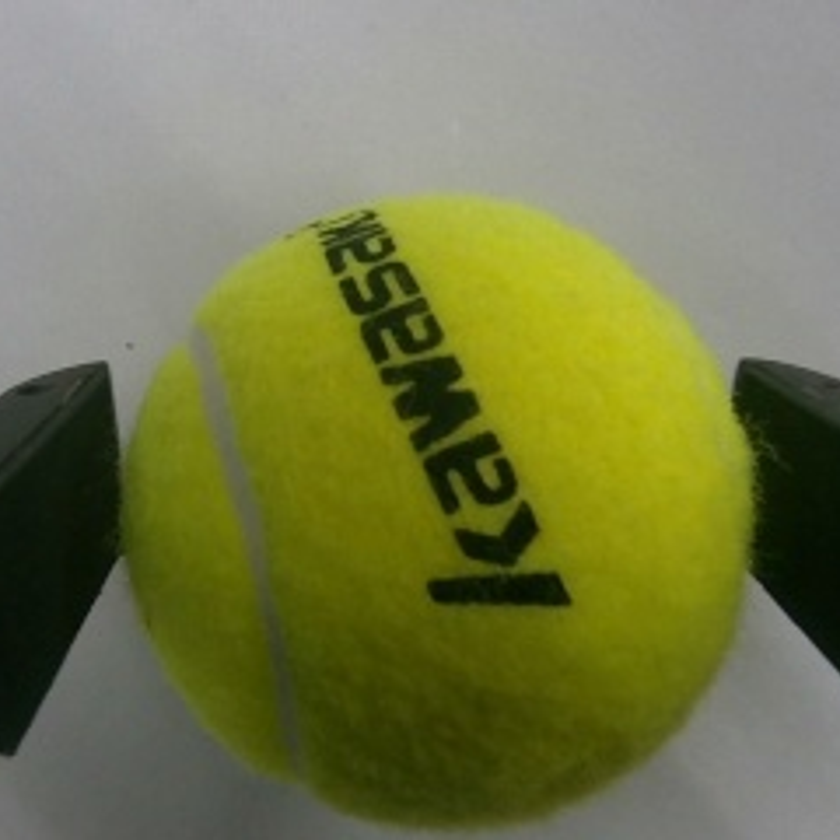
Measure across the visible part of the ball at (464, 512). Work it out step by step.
Real size ≈ 6.4 cm
Edges: (124, 512), (750, 512)
Size in pixels = 750 - 124 = 626 px
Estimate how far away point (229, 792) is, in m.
0.127
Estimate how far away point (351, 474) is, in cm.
6.8
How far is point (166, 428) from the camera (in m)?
0.078
